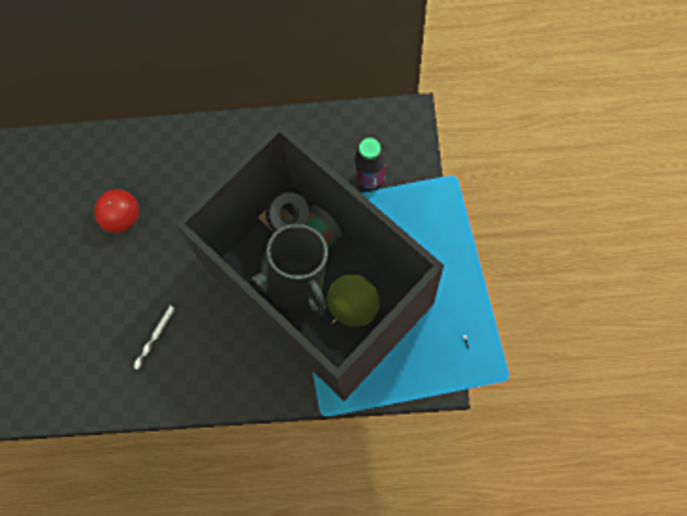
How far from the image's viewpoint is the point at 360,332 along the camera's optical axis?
1.352 m

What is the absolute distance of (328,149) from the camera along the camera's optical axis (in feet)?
4.728

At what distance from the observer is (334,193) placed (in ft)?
4.104

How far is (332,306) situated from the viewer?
1302 millimetres

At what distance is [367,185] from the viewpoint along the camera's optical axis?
1.391m

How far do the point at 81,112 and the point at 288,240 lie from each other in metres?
0.815

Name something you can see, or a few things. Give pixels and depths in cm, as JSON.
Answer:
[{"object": "mug", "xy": [298, 260], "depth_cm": 130.0}, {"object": "bottle", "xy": [369, 166], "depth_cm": 132.5}]

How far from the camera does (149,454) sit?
208.5 centimetres

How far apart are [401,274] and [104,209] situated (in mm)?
468

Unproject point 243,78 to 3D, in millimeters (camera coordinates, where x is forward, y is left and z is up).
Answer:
(1750, 200, 359)

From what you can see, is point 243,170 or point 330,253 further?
point 330,253

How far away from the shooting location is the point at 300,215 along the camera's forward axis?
1304mm

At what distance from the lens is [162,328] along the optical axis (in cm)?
136.1

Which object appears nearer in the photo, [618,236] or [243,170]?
[243,170]

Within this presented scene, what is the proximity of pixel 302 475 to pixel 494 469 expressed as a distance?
43.4 centimetres

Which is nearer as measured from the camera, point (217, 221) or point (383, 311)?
point (217, 221)

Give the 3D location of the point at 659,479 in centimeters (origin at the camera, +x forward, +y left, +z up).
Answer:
(203.4, -69.9, -48.8)

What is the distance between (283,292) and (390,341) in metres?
0.169
